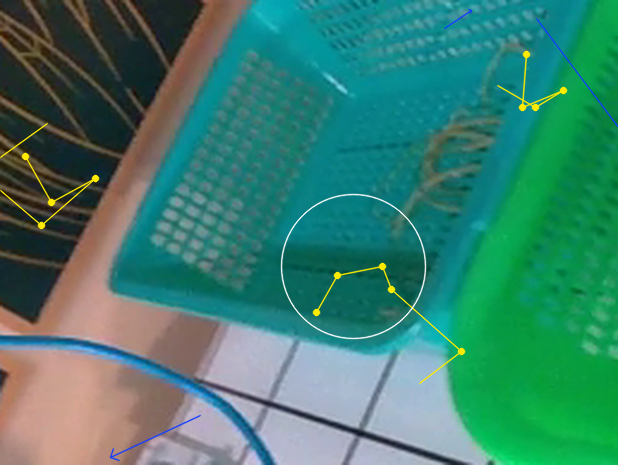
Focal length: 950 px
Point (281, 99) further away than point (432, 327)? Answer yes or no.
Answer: yes
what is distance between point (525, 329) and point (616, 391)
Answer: They're about 5.0 cm apart.
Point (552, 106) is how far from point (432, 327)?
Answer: approx 10.3 cm
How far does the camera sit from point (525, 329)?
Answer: Maybe 38.6 cm.
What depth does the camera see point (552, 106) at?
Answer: Somewhere near 40.9 cm.
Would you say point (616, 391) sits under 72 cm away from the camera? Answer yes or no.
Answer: yes
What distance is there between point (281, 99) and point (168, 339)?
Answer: That's roughly 22.0 cm.
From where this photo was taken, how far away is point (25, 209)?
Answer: I'd say 72.4 cm.
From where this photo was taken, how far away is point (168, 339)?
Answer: It's roughly 78.7 cm from the lens.
